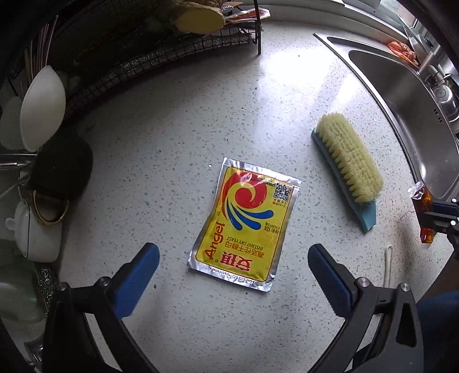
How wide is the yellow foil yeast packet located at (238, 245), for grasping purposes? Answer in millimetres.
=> roughly 62 millimetres
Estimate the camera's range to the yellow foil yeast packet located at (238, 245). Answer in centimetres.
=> roughly 13 centimetres
